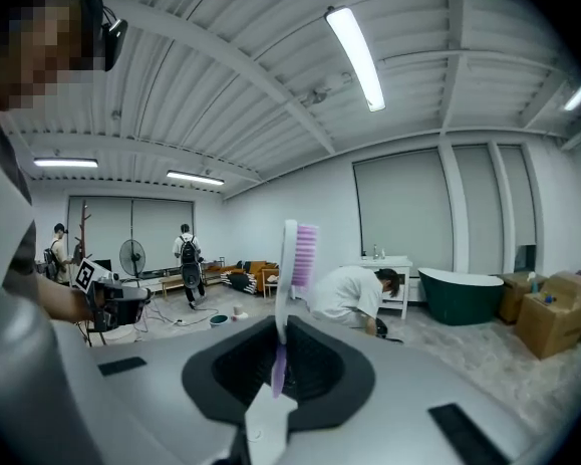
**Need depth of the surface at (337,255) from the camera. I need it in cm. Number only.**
277

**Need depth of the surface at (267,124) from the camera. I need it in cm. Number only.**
198

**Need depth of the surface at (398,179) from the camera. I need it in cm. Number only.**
223

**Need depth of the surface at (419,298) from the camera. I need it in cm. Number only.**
185

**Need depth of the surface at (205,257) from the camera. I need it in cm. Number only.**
423

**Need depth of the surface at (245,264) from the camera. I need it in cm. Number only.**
415

